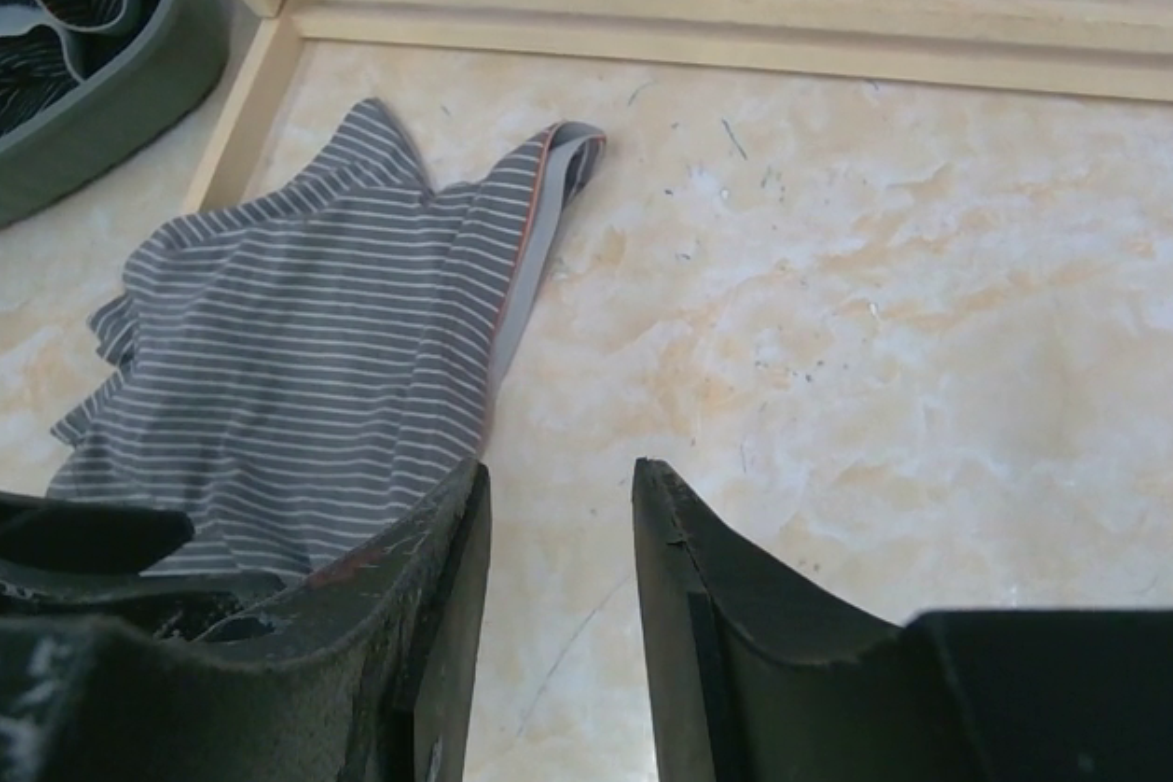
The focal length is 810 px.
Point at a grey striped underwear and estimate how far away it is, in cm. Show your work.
Location: (308, 333)
Edge pixels: (136, 251), (490, 396)
Apparent span = √((490 − 136)² + (396 − 251)²) = 383 px
Physical span ≈ 18.7 cm
Distance from the camera = focal length × physical span / apparent span = 810 × 18.7 / 383 = 39.5 cm
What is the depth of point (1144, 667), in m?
0.03
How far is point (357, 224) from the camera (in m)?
0.39
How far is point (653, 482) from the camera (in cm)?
12.9
